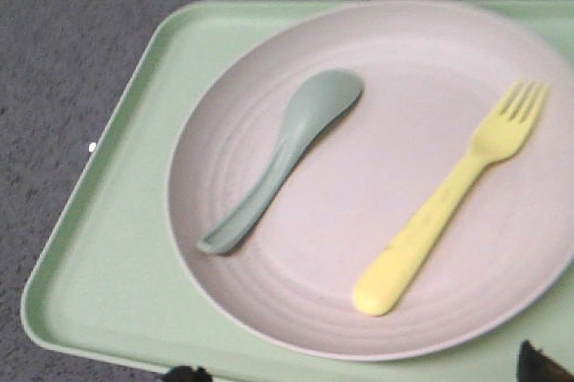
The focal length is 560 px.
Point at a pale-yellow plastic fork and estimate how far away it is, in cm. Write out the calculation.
Pixel: (501, 136)
Opposite edges: (362, 311), (541, 84)
Size in pixels = √((541 − 362)² + (311 − 84)²) = 289 px
Actual size ≈ 15.7 cm
Depth = focal length × actual size / size in pixels = 560 × 15.7 / 289 = 30.4 cm
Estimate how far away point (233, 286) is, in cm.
29.3
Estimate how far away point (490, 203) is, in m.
0.295
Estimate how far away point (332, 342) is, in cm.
26.2
